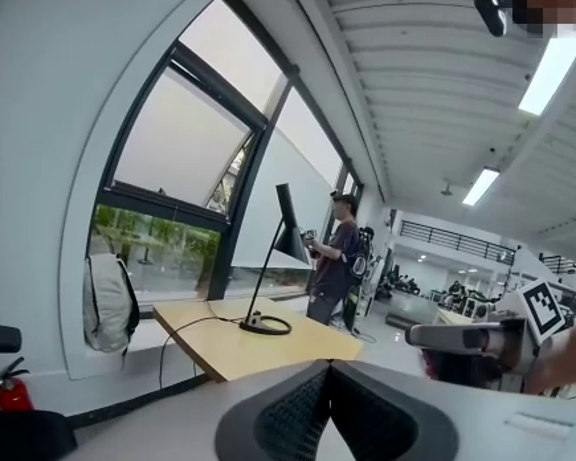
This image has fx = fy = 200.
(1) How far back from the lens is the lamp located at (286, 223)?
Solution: Close to 27.9 inches.
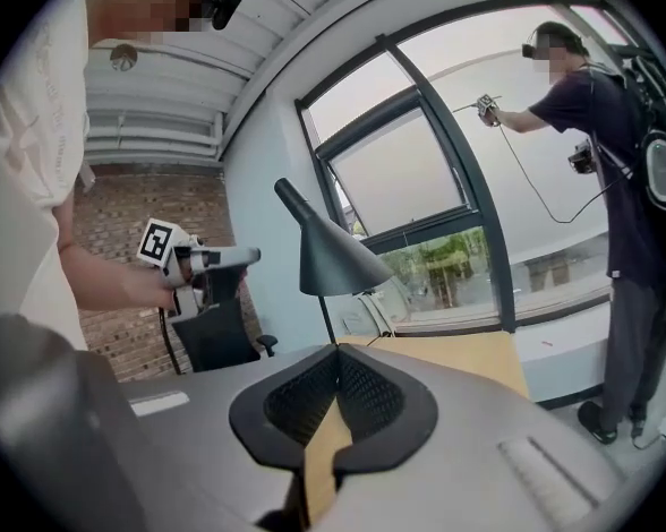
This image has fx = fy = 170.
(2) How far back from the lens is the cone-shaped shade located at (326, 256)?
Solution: Close to 9.3 inches.
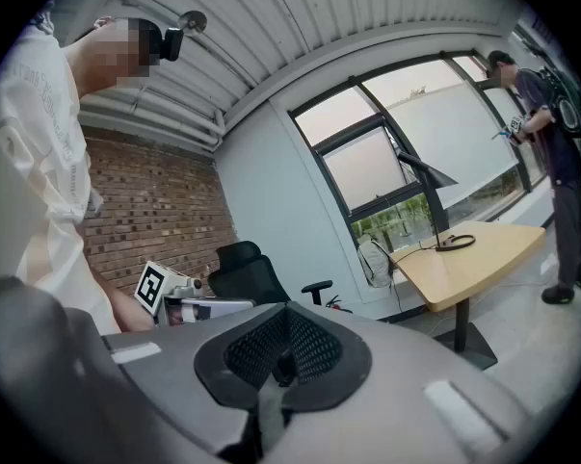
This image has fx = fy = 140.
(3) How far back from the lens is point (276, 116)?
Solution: Close to 53.8 inches.
